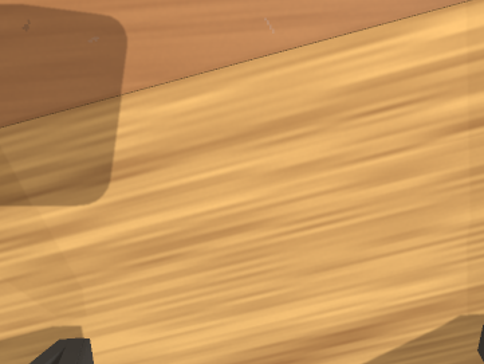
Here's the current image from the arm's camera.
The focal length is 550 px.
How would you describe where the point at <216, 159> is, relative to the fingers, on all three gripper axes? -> 0.5 inches left, 1.4 inches up, 0.2 inches forward.
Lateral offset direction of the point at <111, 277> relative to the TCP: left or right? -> Left.
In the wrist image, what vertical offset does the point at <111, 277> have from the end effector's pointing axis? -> 0.5 inches up.
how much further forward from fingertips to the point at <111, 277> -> Approx. 0.2 inches.
